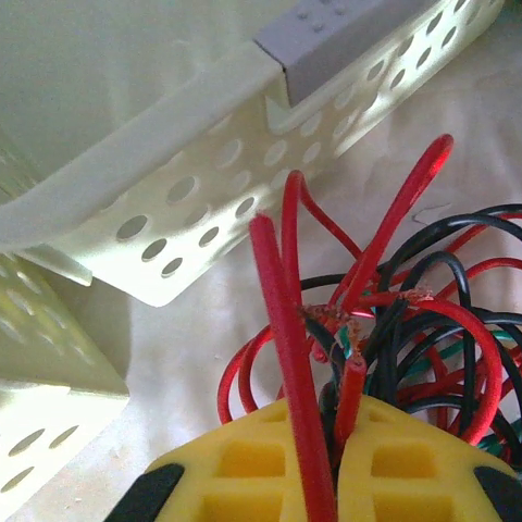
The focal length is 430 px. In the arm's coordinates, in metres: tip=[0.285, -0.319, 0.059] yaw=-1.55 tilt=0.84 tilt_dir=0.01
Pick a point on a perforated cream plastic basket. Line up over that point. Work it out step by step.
Perforated cream plastic basket: pixel (147, 122)
Going straight down, the gripper lands at: (328, 420)
Error right in the picture ~ -0.034 m
Error up in the picture ~ 0.049 m
Picture right, in the arm's axes = (cos(yaw), sin(yaw)) = (cos(-1.55), sin(-1.55)) = (0.021, -1.000)
Picture up, in the arm's axes = (-sin(yaw), cos(yaw)) = (1.000, 0.021)
Move = error right * picture right + error up * picture up = -0.034 * (0.021, -1.000) + 0.049 * (1.000, 0.021) = (0.048, 0.035) m
Goal = tip + move = (0.285, -0.319) + (0.048, 0.035) = (0.333, -0.284) m
Length of the move = sqrt(0.048**2 + 0.035**2) = 0.059 m
Lined up before the move (within 0.02 m)? 0.059 >= 0.02, so no
